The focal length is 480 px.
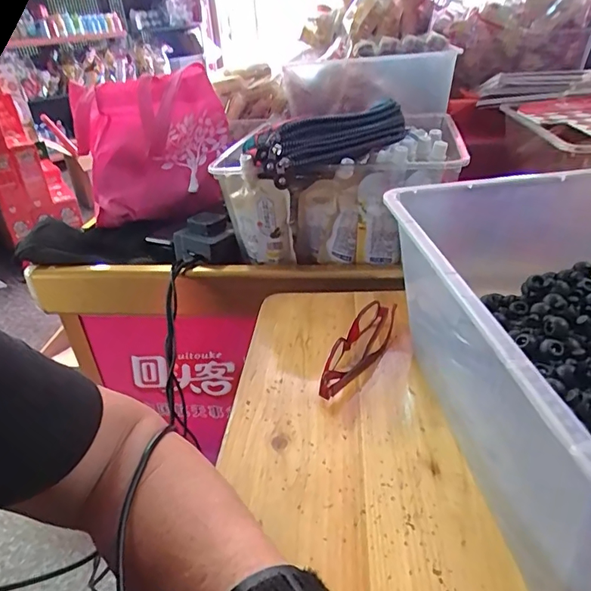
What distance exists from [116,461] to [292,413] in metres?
0.149

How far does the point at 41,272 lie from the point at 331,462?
51.7 centimetres

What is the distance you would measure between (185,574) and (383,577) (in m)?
0.114

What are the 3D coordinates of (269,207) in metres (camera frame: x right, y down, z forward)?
(-0.031, -0.105, 0.577)

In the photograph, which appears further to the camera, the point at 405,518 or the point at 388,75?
the point at 388,75

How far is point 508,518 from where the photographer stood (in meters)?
0.261

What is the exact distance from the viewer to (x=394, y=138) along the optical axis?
56.7 cm

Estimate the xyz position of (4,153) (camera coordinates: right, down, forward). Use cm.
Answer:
(-115.5, -56.3, 191.8)

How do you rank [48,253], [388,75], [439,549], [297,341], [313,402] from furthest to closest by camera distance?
1. [388,75]
2. [48,253]
3. [297,341]
4. [313,402]
5. [439,549]

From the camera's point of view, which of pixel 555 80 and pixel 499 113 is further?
pixel 499 113

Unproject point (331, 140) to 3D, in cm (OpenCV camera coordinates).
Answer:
(4.0, -17.1, 53.5)

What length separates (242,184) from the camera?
0.572 meters

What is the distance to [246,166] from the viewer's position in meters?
0.555

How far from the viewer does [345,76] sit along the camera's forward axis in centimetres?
74.7

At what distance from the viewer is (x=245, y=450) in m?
0.355

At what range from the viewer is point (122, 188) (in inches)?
29.69

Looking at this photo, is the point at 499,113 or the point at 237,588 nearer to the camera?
the point at 237,588

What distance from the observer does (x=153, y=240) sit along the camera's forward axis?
2.296ft

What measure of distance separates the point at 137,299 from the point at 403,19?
31.22 inches

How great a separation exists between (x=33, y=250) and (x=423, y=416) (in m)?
0.564

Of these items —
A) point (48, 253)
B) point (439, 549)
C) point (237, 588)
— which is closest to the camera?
point (237, 588)

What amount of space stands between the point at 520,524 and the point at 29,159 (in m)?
2.340

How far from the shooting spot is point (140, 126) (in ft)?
2.429
